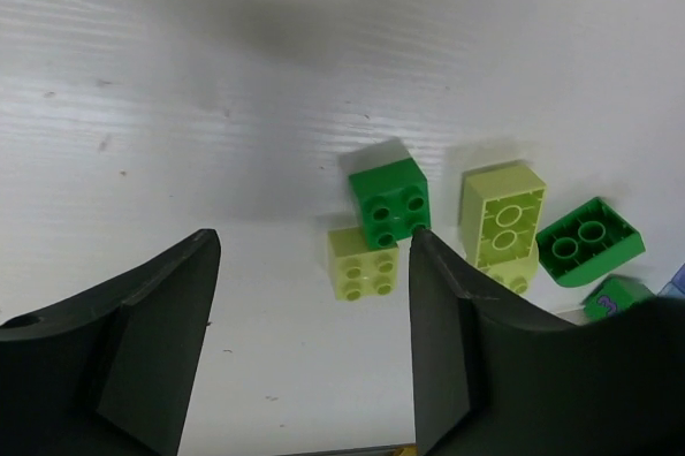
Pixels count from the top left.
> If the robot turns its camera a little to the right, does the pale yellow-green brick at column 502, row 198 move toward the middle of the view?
yes
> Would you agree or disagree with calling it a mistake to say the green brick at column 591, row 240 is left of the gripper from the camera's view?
agree
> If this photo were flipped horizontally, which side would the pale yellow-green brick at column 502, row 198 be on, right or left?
left
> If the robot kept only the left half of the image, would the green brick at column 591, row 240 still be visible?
no
